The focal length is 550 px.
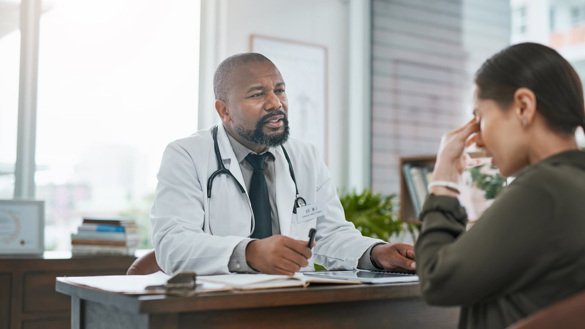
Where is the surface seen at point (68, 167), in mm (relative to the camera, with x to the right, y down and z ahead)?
(-1490, 22, 3680)

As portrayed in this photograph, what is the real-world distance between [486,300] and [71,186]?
3.22 m

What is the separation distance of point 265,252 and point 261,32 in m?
2.94

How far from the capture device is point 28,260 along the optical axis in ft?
9.55

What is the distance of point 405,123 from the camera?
4.57m

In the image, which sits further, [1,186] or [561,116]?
[1,186]

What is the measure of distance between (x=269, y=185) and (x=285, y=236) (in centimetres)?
72

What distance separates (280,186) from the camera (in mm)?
2131

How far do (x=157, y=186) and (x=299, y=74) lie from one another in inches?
98.3

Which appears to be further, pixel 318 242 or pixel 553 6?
pixel 553 6

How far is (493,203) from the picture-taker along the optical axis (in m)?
1.02

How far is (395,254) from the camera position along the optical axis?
1704 mm

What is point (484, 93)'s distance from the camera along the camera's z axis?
1.13 metres

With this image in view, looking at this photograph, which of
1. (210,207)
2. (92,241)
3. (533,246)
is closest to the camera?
(533,246)

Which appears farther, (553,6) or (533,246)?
(553,6)

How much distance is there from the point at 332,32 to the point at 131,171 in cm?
195

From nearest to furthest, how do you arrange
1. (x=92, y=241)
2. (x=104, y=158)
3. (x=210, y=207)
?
(x=210, y=207), (x=92, y=241), (x=104, y=158)

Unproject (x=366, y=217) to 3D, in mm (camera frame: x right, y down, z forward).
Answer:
(492, 351, 3672)

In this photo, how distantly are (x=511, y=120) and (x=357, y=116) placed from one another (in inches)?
135

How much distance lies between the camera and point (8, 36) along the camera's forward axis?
11.5 feet

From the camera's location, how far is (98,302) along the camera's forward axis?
1.31 m

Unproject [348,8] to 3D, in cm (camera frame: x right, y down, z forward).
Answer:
(46, -129, 458)

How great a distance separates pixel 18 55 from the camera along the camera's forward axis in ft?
11.6
